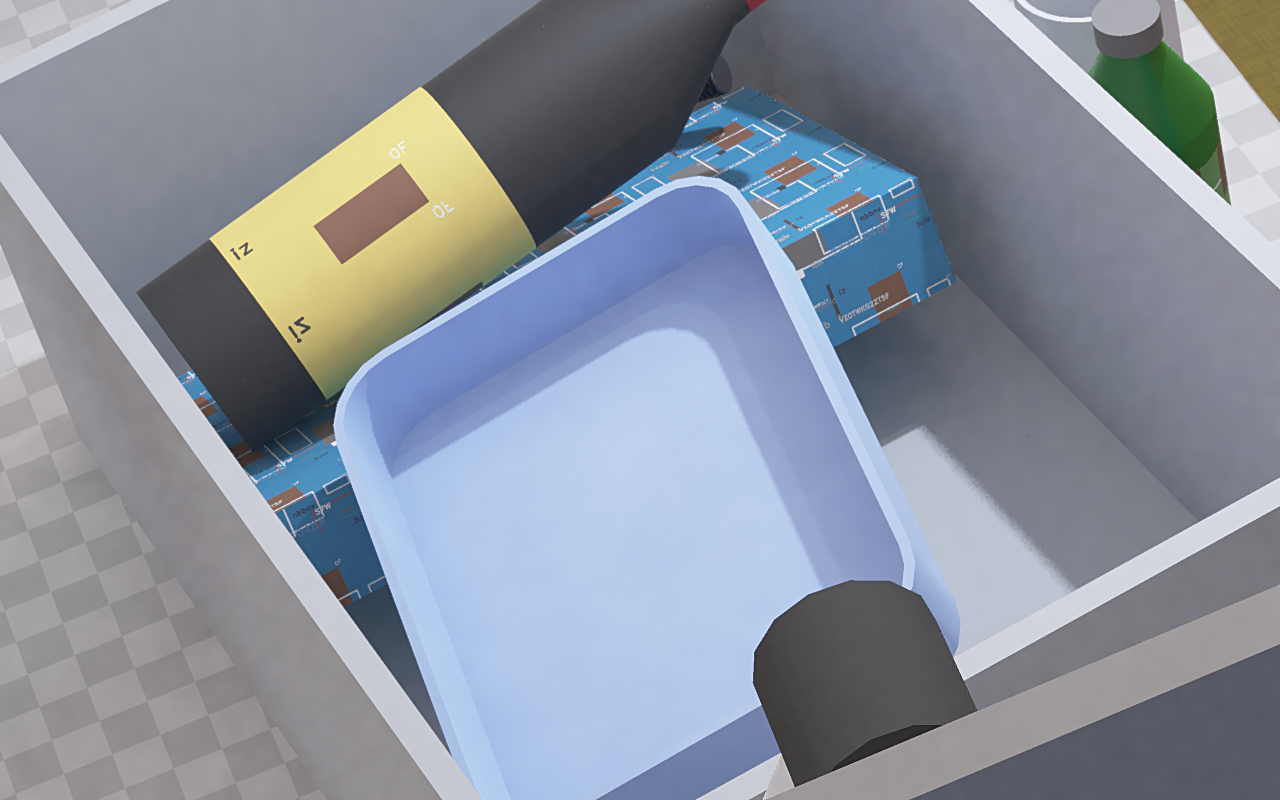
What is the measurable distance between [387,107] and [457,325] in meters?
0.252

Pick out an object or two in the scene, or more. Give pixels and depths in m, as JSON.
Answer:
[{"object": "tray", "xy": [621, 500], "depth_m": 1.876}]

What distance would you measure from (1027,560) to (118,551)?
43.6 centimetres

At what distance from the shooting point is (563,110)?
196.1 cm

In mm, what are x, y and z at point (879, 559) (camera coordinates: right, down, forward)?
(96, 64, 1803)

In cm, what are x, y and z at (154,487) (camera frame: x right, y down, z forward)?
(-21.6, 3.9, 199.8)

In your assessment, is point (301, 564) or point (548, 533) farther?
point (548, 533)

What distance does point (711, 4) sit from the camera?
1993 mm

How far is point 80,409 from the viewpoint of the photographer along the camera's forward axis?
6.938ft

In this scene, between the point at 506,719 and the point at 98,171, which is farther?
the point at 98,171

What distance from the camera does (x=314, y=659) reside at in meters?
1.790

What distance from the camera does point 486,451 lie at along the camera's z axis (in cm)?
192.2

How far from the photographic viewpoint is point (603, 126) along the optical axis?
196.6 centimetres

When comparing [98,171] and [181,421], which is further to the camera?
[98,171]

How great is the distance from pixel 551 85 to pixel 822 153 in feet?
0.538

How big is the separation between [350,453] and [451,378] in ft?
0.220

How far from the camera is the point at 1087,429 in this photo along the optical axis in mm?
2034

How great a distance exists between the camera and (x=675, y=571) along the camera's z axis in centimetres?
184.4
